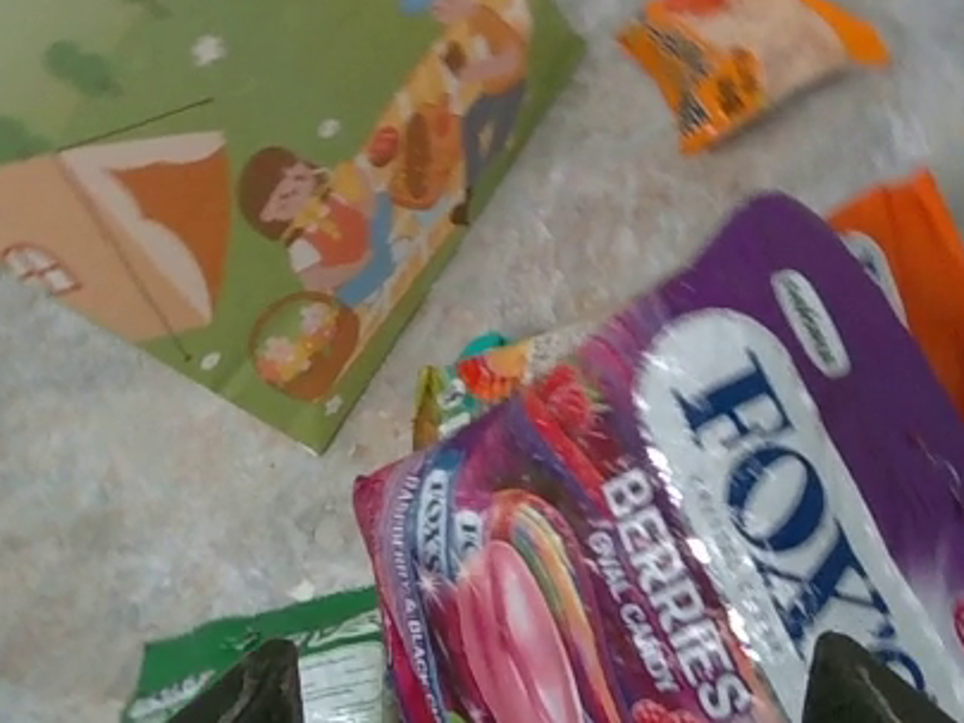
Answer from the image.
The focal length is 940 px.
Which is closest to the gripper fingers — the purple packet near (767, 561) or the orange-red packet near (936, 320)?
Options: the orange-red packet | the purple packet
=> the purple packet
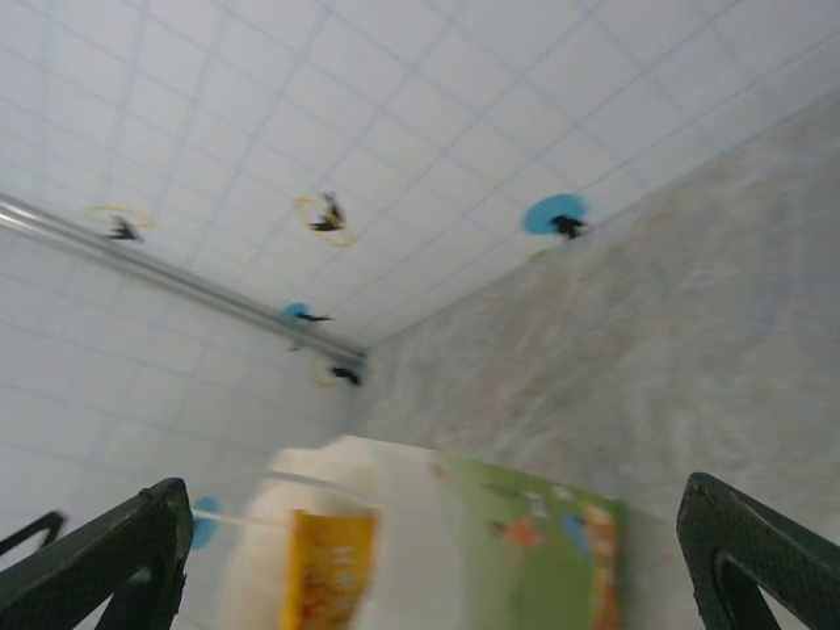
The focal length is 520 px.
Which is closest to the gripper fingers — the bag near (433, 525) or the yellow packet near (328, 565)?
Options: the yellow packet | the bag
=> the bag
